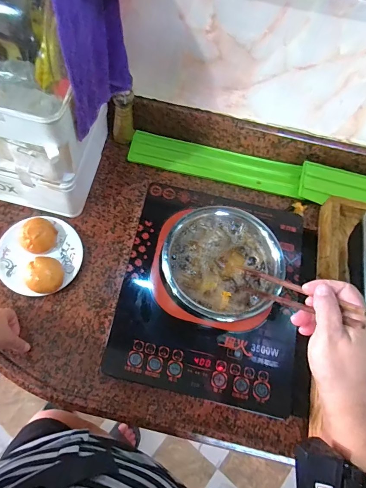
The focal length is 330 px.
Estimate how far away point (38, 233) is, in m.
0.580
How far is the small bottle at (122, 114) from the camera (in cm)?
67.2
